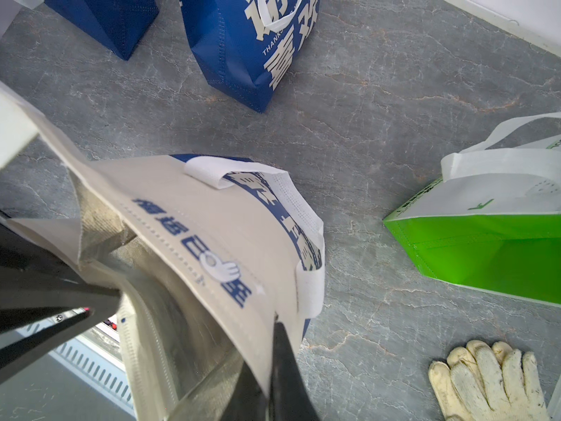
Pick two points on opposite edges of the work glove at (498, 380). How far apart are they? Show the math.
Real span ≈ 15.6 cm
Edge pixels: (430, 380), (539, 380)
Span in the image = 539 - 430 = 109 px
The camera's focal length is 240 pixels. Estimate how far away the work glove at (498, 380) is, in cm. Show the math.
Depth = focal length · real span / span in the image = 240 · 15.6 / 109 = 34.3 cm
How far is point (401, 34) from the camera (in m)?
0.43
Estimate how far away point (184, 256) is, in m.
0.08
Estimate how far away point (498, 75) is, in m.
0.42
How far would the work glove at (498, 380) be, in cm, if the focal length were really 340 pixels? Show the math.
Depth = focal length · real span / span in the image = 340 · 15.6 / 109 = 48.7 cm
